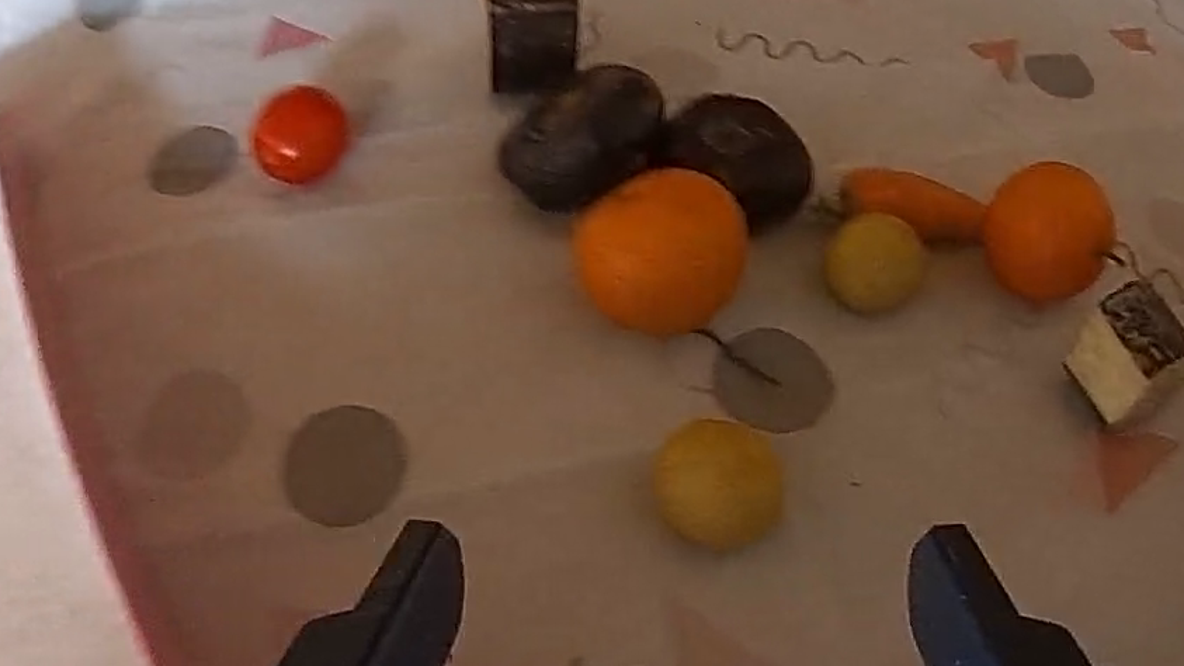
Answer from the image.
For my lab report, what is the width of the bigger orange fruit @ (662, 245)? 0.040m
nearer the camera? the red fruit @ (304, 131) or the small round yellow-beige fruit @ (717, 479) The small round yellow-beige fruit
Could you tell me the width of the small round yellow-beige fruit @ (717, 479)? 0.026m
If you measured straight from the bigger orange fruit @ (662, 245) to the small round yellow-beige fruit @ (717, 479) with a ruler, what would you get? 0.055m
